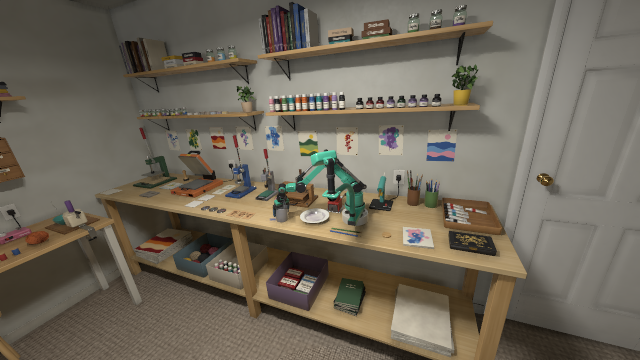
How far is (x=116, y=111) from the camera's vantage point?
2.179 m

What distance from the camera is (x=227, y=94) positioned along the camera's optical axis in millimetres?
1893

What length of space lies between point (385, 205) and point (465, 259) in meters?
0.533

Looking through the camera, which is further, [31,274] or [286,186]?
[31,274]

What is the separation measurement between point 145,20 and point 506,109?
8.691 feet

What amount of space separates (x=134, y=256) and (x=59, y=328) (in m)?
0.634

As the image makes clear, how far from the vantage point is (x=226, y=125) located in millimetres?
2002

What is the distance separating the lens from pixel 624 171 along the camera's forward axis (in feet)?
3.794

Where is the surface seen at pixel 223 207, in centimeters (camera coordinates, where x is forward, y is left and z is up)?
(162.1, 64.7, -18.4)

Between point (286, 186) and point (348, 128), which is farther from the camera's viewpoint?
point (348, 128)

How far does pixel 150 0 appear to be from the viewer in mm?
1872

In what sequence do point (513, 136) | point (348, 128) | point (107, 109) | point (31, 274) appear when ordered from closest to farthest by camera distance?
1. point (513, 136)
2. point (348, 128)
3. point (31, 274)
4. point (107, 109)

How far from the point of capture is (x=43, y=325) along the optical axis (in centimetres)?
183.1

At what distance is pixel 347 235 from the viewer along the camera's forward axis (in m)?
1.216

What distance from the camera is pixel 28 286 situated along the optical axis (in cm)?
176.4

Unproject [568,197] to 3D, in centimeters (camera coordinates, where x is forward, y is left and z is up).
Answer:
(127.6, -131.2, -9.2)

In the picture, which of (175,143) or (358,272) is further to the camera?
(175,143)

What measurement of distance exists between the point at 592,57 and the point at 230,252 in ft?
8.233

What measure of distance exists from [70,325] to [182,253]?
874mm

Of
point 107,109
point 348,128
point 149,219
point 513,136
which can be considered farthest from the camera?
point 149,219

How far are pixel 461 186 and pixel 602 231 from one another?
697 mm

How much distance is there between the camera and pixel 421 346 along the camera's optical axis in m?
1.293

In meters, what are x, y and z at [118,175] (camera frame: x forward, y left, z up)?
(2.232, 1.862, 0.042)
